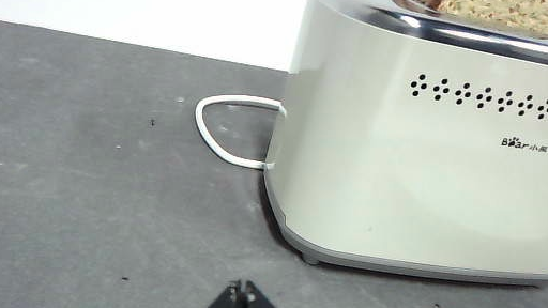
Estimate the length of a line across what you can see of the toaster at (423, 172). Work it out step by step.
Real size ~ 17.7 cm
Opposite edges: (411, 273), (443, 14)
Apparent size = sqrt((443 - 411)**2 + (273 - 14)**2) = 261 px
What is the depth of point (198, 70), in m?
0.705
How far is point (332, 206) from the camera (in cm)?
32.4
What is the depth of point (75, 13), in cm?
71.7
